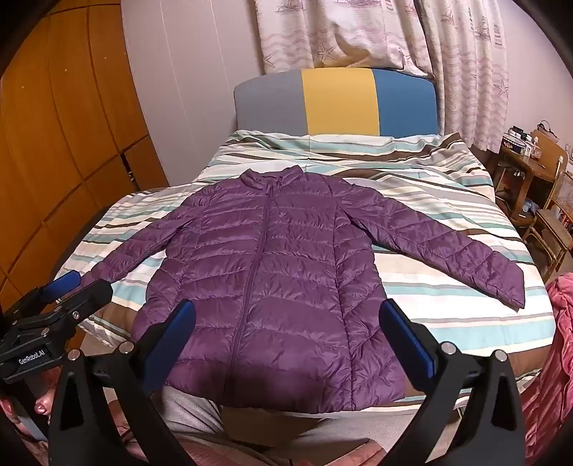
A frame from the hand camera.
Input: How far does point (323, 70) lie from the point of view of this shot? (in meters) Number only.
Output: 0.906
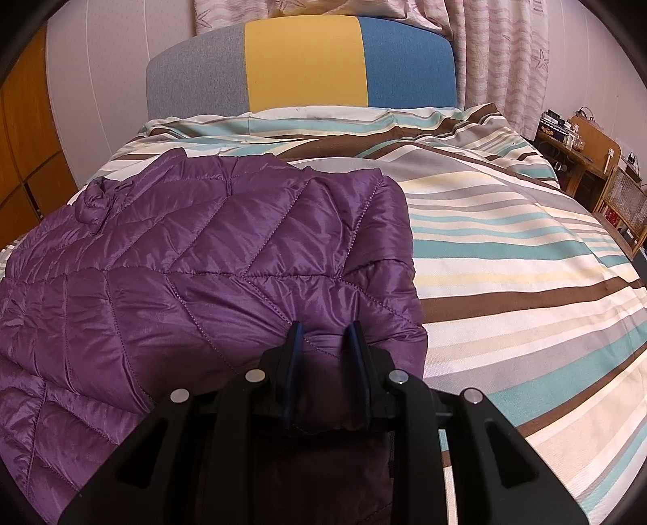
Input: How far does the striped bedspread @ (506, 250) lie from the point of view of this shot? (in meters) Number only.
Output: 0.169
